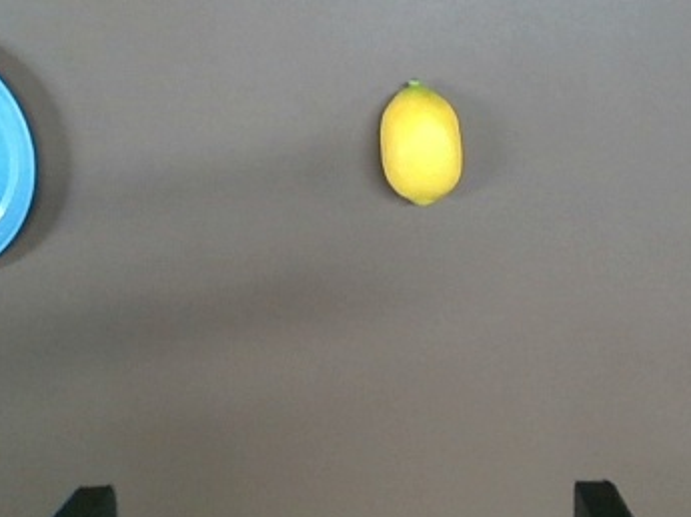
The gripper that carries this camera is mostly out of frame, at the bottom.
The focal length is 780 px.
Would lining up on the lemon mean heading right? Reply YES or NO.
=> YES
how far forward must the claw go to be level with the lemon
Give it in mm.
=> approximately 413 mm
